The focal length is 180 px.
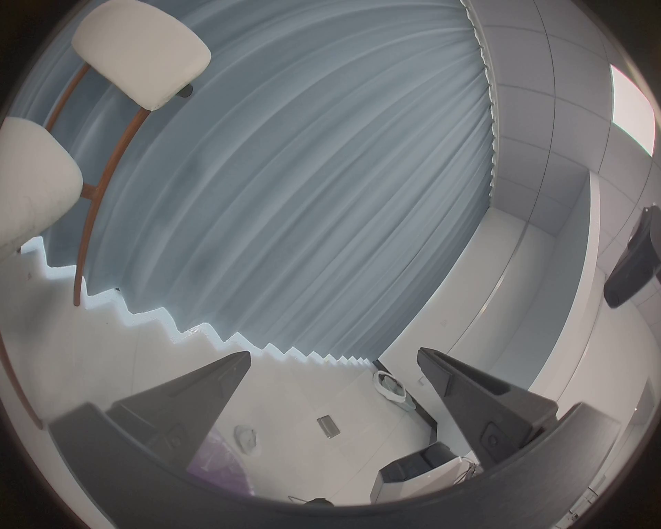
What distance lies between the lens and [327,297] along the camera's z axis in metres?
0.986

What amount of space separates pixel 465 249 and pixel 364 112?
2.255m

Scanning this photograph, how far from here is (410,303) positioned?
1717 millimetres

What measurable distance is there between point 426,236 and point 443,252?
53.8 centimetres

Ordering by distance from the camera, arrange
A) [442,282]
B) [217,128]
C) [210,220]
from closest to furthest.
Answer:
1. [217,128]
2. [210,220]
3. [442,282]

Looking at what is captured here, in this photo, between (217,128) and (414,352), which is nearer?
(217,128)

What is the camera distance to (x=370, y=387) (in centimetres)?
146.5

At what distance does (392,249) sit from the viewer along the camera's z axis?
1.087m

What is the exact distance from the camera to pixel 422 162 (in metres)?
0.830

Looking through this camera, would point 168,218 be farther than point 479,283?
No

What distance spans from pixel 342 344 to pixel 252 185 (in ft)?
4.166

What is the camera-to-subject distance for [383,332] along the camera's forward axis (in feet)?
5.700

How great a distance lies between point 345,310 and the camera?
3.770 ft

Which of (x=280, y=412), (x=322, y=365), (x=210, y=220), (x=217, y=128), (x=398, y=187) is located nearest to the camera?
(x=217, y=128)

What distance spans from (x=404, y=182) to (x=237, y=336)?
120.6 centimetres

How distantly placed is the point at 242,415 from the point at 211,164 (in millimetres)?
840

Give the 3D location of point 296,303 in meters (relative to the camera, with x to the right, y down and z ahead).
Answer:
(-0.164, 0.184, 0.852)

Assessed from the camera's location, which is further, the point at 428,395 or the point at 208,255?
the point at 428,395

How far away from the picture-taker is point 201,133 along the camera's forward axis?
384 mm

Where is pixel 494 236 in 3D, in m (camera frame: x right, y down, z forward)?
(2.164, -0.391, 1.821)

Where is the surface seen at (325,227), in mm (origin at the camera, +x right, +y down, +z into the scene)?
(-21, -153, 702)

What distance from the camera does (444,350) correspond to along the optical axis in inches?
67.98

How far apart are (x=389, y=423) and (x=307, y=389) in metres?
0.805
